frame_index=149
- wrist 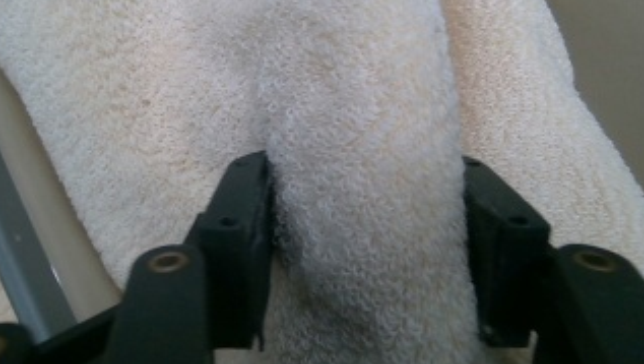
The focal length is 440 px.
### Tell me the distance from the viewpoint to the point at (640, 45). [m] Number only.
0.146

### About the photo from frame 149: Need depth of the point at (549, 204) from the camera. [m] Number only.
0.096

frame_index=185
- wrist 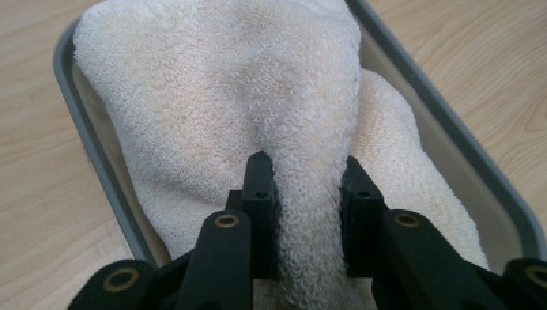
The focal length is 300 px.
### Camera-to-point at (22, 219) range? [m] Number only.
0.220

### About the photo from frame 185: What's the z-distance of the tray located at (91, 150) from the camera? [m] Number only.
0.151

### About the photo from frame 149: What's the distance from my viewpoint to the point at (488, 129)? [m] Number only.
0.103

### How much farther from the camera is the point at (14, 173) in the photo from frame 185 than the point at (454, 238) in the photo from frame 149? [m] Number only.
0.148

